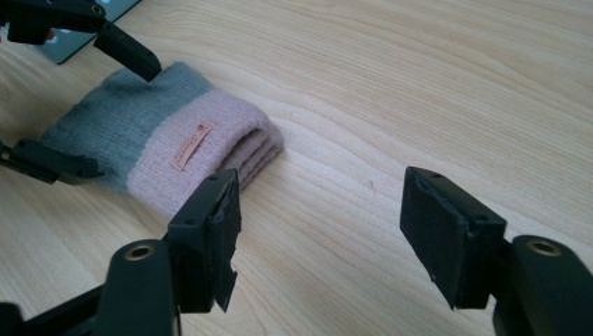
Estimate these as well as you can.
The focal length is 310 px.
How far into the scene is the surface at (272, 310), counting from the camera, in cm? Around 15.8 centimeters.
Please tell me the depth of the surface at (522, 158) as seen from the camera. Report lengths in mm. Around 180 millimeters.
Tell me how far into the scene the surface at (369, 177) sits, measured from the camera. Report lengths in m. Around 0.187 meters.
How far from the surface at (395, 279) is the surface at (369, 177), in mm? Around 60 millimeters.
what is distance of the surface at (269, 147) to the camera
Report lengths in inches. Around 7.6 inches.
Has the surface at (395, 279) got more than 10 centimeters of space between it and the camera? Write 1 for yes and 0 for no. 1
